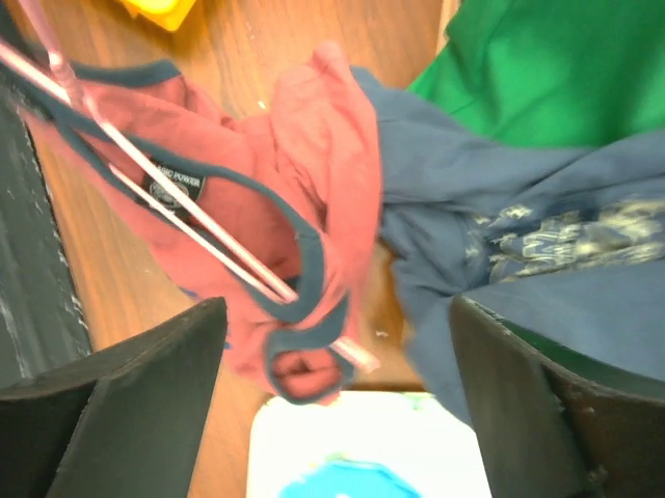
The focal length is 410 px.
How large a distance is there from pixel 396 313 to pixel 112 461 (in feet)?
1.270

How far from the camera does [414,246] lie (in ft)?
1.294

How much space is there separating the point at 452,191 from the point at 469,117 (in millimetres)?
96

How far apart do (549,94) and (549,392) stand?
0.347 meters

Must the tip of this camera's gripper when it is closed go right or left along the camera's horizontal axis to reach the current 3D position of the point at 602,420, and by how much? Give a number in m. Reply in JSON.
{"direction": "right", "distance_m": 0.042}

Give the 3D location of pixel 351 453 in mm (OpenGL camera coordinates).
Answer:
(12, -211, -431)

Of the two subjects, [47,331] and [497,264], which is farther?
[47,331]

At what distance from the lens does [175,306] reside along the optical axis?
41.5cm

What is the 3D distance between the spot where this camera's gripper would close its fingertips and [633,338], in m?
0.195

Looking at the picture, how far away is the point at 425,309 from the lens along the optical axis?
0.392 metres

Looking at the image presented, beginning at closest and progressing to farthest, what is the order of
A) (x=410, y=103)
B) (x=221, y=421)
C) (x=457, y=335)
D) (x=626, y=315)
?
(x=457, y=335) < (x=626, y=315) < (x=410, y=103) < (x=221, y=421)

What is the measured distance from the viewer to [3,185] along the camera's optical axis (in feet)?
1.282

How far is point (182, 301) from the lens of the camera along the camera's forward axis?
41.7 cm

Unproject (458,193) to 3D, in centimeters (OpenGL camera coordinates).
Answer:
(10.0, 5.3, -34.7)

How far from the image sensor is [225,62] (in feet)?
1.398

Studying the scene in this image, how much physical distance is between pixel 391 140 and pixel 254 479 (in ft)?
1.185

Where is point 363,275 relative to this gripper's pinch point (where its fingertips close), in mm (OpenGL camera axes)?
(24, -2, -257)

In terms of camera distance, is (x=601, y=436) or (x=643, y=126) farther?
(x=643, y=126)

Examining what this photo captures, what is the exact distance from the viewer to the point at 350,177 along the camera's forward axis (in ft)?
1.220

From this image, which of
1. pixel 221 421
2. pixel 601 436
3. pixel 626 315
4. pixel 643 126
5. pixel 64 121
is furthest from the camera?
pixel 221 421

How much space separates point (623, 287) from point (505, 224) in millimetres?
110

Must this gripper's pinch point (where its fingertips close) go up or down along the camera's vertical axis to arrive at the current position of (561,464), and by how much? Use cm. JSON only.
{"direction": "down", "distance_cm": 2.0}

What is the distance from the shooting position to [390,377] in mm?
446

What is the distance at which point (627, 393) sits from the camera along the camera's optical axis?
0.060 m

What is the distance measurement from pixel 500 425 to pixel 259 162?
1.084 ft

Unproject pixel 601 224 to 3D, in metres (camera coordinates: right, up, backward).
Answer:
(0.211, 0.025, -0.328)

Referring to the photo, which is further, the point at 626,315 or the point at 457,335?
the point at 626,315
